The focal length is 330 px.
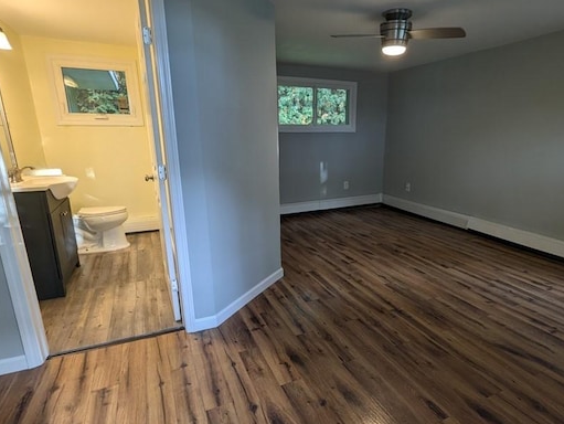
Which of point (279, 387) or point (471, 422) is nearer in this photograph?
point (471, 422)

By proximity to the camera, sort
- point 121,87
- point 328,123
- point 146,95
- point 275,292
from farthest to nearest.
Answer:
1. point 328,123
2. point 121,87
3. point 275,292
4. point 146,95

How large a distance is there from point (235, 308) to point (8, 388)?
1.25 metres

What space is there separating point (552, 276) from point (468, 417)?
2.14m

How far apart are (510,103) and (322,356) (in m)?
3.48

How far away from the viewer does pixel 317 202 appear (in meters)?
5.34

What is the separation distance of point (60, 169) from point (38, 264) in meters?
1.27

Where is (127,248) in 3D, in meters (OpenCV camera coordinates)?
(-1.70, 0.42, 3.80)

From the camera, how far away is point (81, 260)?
3.50 metres

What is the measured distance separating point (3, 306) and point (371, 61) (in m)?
4.49

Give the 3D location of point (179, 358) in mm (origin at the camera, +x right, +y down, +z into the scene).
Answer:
(-592, 859, 1950)

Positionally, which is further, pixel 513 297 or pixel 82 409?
pixel 513 297

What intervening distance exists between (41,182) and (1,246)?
1059mm

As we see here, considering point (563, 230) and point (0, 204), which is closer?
point (0, 204)

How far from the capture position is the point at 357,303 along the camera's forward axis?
97.4 inches

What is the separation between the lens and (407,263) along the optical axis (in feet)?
10.5

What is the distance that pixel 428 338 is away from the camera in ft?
6.57

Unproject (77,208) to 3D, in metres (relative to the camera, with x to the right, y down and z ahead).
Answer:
(-2.34, -0.04, 4.02)

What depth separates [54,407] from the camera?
164 centimetres

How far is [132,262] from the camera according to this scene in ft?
11.2

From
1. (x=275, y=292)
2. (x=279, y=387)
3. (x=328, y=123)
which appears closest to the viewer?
(x=279, y=387)

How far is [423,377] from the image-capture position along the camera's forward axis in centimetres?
169

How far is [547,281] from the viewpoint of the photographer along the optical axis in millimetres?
2693
